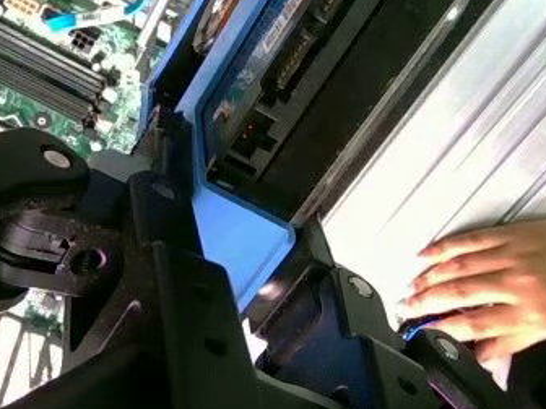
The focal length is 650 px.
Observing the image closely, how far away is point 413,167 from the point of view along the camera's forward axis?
1.578 feet

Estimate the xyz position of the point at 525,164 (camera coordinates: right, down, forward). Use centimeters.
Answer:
(18.0, -2.8, 49.0)

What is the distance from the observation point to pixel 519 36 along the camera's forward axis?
443 millimetres

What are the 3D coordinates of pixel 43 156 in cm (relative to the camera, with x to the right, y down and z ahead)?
(-3.8, -0.8, 10.2)

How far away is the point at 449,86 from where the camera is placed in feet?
1.487

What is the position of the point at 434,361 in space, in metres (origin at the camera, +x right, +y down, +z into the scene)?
(0.029, 0.029, 0.121)

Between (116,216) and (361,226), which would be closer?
(116,216)

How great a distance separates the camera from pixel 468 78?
453 millimetres

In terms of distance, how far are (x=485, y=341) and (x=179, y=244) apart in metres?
0.447

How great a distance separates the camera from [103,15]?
33.3 cm

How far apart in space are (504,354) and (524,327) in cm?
3.6

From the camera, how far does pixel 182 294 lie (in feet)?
0.284

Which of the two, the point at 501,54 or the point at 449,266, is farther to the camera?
the point at 449,266

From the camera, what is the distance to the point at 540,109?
47.0cm

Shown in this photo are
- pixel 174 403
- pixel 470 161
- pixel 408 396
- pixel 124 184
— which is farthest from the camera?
pixel 470 161

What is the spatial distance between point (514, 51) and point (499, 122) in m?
0.050

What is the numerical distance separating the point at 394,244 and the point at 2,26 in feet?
1.057

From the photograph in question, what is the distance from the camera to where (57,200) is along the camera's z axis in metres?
0.100

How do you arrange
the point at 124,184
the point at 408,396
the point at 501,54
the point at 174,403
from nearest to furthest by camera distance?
the point at 174,403
the point at 408,396
the point at 124,184
the point at 501,54

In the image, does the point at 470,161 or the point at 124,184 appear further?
the point at 470,161

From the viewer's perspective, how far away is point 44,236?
0.103m

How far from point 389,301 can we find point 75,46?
0.317 meters
